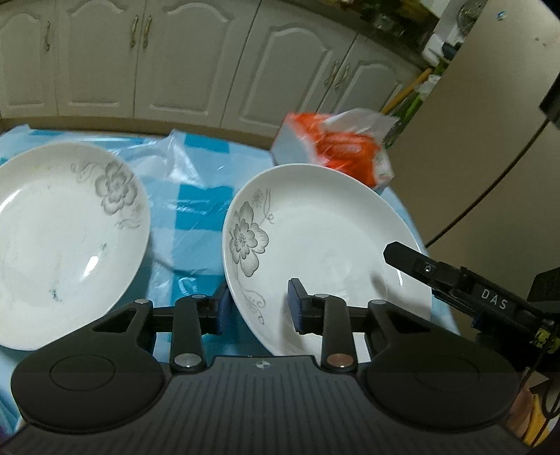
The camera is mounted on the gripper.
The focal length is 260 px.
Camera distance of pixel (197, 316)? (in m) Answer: 0.086 metres
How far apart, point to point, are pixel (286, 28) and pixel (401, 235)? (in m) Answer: 0.837 metres
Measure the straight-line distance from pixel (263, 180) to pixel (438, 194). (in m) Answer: 0.616 metres
